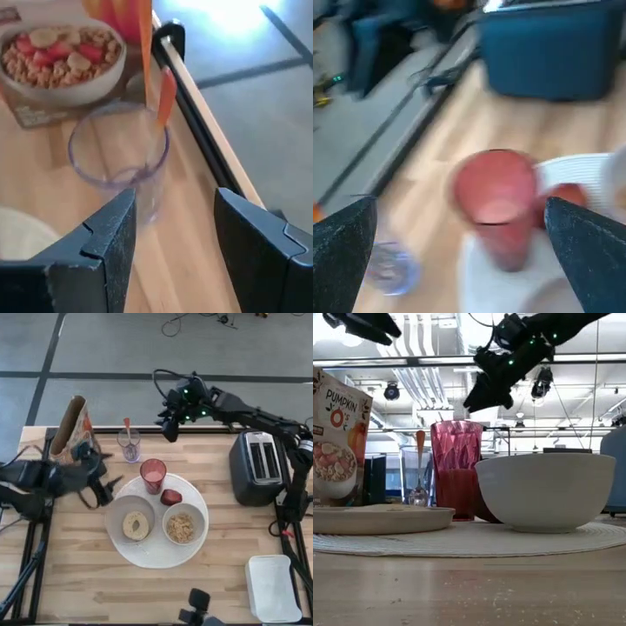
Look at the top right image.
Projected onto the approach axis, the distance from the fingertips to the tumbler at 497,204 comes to 7 inches.
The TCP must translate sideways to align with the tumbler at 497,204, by 2 inches right.
